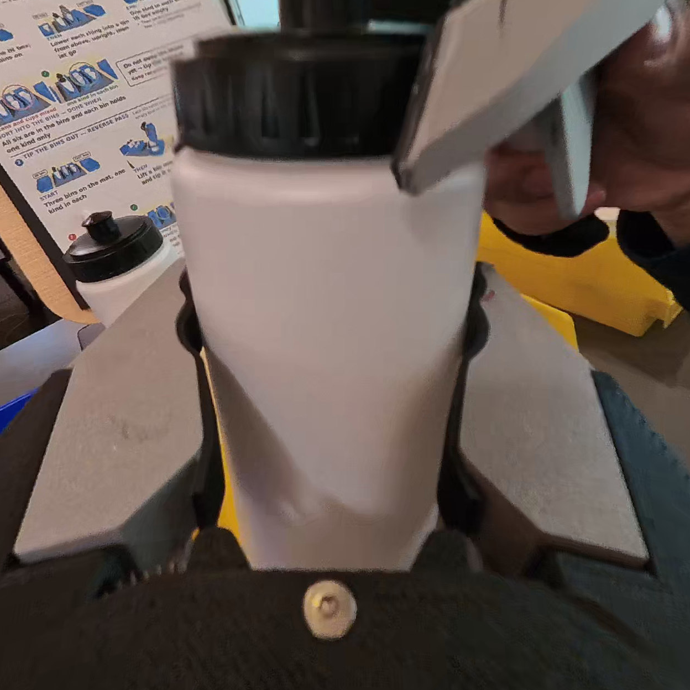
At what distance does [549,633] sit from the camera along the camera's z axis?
0.052 meters

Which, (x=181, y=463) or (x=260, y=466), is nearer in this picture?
(x=181, y=463)

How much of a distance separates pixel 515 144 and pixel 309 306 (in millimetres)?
111

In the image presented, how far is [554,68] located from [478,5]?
0.050 ft

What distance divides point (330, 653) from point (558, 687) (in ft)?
0.075

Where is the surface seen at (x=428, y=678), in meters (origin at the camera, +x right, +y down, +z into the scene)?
(0.008, 0.033, 0.049)

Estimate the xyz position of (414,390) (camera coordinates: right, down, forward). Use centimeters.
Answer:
(1.5, 0.9, 10.2)

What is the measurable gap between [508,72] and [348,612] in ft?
0.246

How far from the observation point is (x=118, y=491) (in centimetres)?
6.8

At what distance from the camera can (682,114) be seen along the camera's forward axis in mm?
142

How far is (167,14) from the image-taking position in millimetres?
445

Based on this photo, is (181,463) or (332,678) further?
(181,463)

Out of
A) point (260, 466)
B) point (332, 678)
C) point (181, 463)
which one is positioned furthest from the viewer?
point (260, 466)

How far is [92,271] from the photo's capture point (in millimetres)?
291

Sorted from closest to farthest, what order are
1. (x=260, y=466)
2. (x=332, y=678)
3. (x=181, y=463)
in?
(x=332, y=678) < (x=181, y=463) < (x=260, y=466)

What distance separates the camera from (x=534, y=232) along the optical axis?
174 mm

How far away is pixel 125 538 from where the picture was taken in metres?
0.063

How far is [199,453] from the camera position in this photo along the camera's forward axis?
0.073 m

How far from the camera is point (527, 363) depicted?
0.092m

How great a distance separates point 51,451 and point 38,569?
19 millimetres

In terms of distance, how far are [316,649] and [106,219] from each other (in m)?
0.314

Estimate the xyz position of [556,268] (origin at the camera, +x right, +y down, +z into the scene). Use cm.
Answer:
(19.2, -7.3, 40.7)
